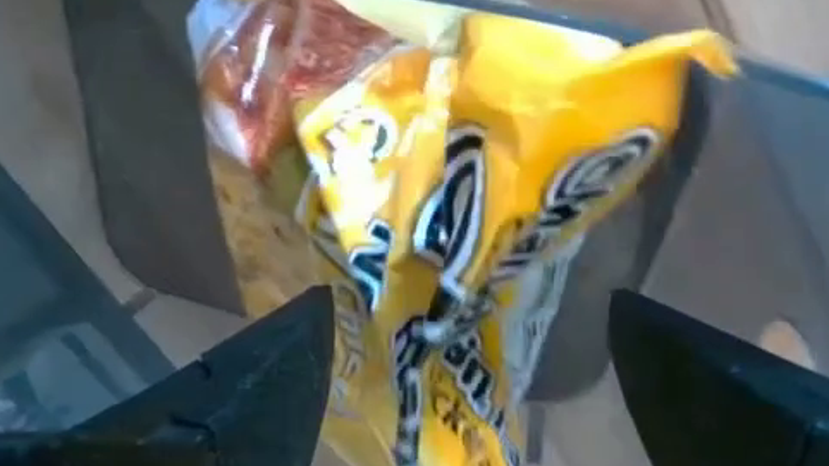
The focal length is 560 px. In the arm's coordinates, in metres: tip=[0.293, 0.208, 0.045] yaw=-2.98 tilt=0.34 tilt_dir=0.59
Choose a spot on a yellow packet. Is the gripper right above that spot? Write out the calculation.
Yellow packet: at (451, 202)
Going straight down, the gripper lands at: (480, 314)
Offset right in the picture ≈ -0.006 m
Offset up in the picture ≈ 0.023 m
Picture right, in the arm's axes = (cos(yaw), sin(yaw)) = (cos(-2.98), sin(-2.98)) = (-0.987, -0.161)
Picture up, in the arm's axes = (-sin(yaw), cos(yaw)) = (0.161, -0.987)
Move = offset right × picture right + offset up × picture up = -0.006 × (-0.987, -0.161) + 0.023 × (0.161, -0.987) = (0.010, -0.022) m
Target = tip + move = (0.293, 0.208) + (0.010, -0.022) = (0.303, 0.186) m
Distance to move = √(0.010² + (-0.022)²) = 0.024 m
Lined up (within 0.02 m)? 0.024 ≥ 0.02, so no
